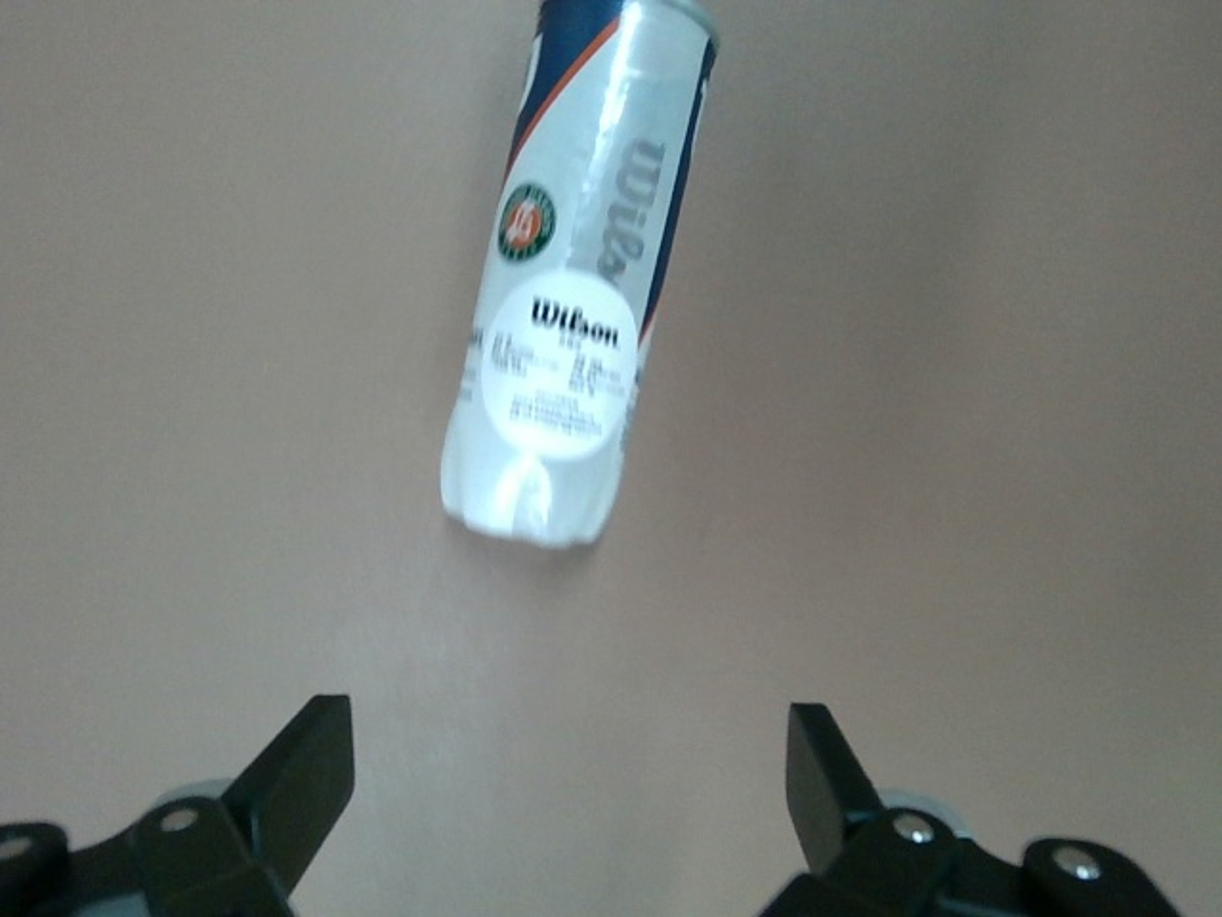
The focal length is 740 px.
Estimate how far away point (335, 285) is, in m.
0.33
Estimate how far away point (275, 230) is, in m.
0.33
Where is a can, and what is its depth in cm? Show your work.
Pixel: (617, 75)
Endpoints: (490, 245), (661, 283)
Apparent size = √((661 - 490)² + (283 - 245)²) = 175 px
True size ≈ 6.8 cm
Distance from the camera = focal length × true size / apparent size = 740 × 6.8 / 175 = 28.8 cm
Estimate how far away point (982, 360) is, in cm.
37.5
